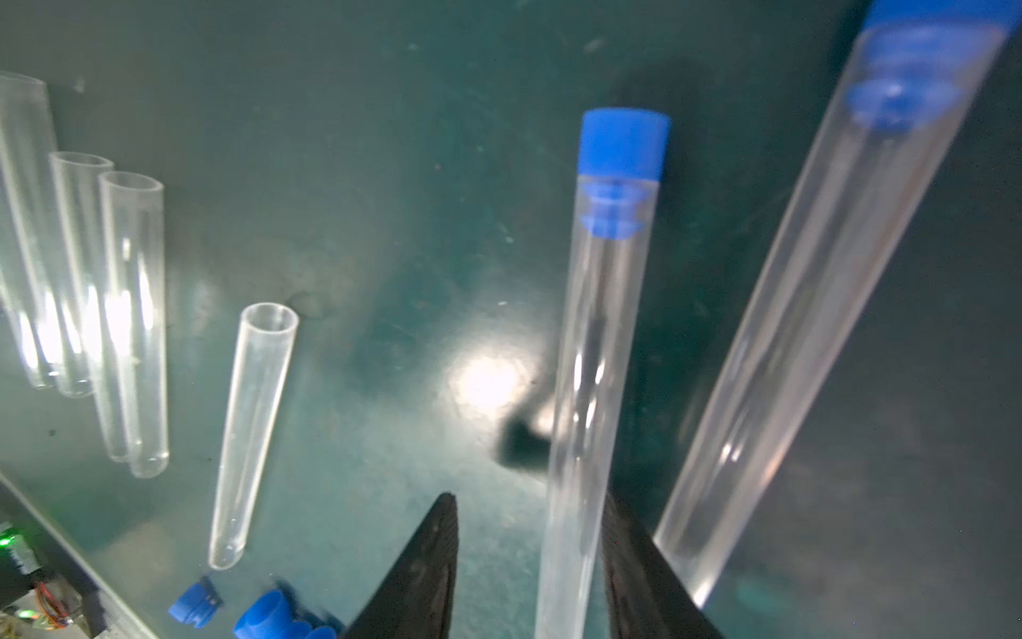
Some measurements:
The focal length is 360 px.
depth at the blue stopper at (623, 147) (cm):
7.0
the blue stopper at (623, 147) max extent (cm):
1.7
